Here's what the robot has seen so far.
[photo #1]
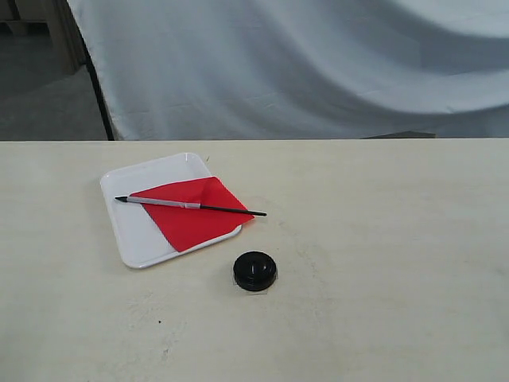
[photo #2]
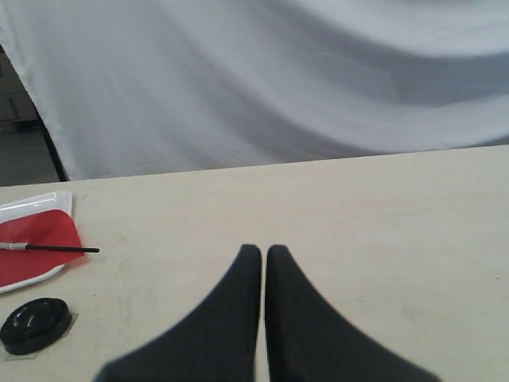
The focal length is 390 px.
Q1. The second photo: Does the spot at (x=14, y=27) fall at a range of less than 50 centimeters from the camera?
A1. no

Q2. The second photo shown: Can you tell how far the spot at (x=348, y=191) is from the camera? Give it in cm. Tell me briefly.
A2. About 58.7 centimeters from the camera.

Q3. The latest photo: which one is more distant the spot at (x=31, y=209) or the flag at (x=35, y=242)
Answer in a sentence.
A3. The spot at (x=31, y=209) is deeper.

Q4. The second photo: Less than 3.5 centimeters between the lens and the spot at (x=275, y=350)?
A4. no

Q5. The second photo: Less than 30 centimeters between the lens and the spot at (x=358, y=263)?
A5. no

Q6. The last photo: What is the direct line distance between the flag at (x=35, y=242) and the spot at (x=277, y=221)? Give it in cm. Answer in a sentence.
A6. I get 33.6 centimeters.

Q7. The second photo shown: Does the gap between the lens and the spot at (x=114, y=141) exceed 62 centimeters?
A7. yes

